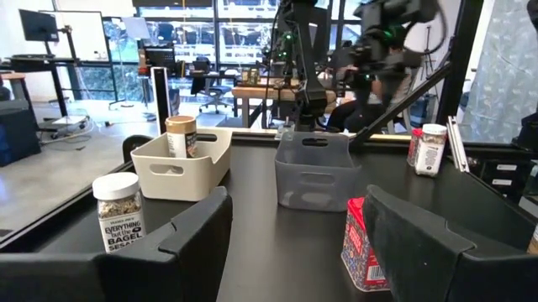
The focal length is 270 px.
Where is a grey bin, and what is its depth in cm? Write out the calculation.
Position in the image: (318, 175)
Opposite edges: (276, 169), (360, 174)
Apparent size = √((360 − 276)² + (174 − 169)²) = 84 px
True size ≈ 14.0 cm
Depth = focal length × true size ÷ apparent size = 270 × 14.0 ÷ 84 = 45.0 cm
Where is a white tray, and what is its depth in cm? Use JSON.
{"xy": [166, 184], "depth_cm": 49.9}
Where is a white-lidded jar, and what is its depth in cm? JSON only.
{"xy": [116, 187], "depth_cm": 32.8}
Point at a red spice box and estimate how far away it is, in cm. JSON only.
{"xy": [359, 259], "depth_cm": 32.2}
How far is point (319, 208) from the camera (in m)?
0.489
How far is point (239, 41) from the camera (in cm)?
366.5
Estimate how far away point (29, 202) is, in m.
1.955
